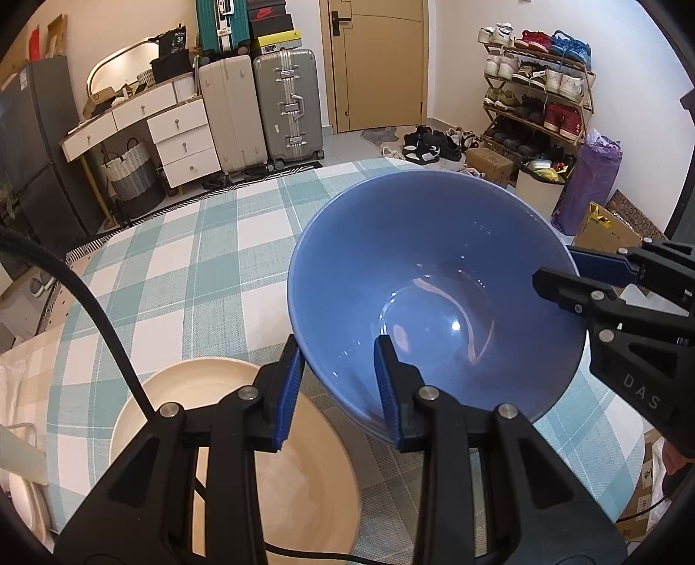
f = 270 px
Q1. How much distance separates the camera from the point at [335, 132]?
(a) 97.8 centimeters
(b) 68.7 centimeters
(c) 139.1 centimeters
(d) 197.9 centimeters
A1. d

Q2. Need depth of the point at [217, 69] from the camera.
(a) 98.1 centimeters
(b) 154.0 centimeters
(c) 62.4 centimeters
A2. a

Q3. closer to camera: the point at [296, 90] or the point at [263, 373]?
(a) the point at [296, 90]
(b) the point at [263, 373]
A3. b

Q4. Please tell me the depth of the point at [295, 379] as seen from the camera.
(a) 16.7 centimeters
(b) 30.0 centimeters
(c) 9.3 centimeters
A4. c

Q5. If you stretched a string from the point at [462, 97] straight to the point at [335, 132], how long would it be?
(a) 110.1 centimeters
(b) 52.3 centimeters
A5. a

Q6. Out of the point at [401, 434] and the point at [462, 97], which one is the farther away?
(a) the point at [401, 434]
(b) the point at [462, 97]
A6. b

